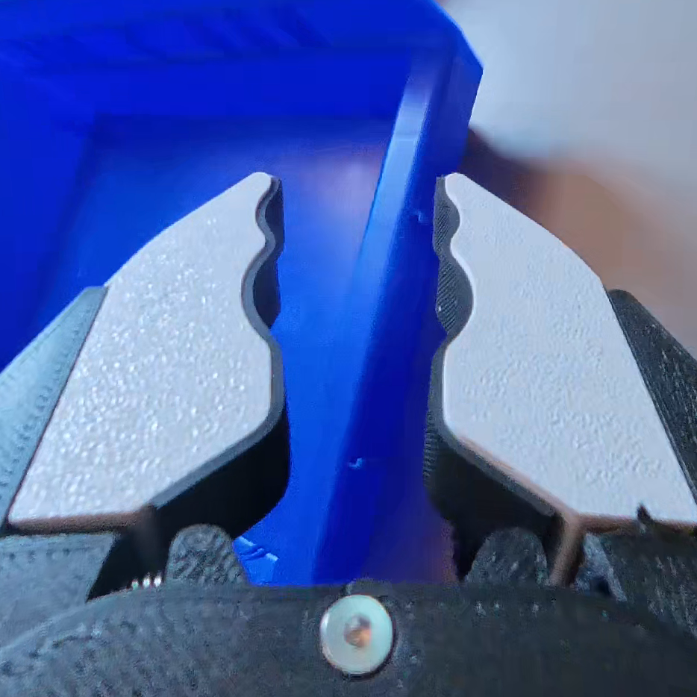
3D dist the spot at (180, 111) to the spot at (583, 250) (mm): 232
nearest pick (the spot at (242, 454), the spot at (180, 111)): spot at (242, 454)
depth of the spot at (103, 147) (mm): 360
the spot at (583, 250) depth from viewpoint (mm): 201
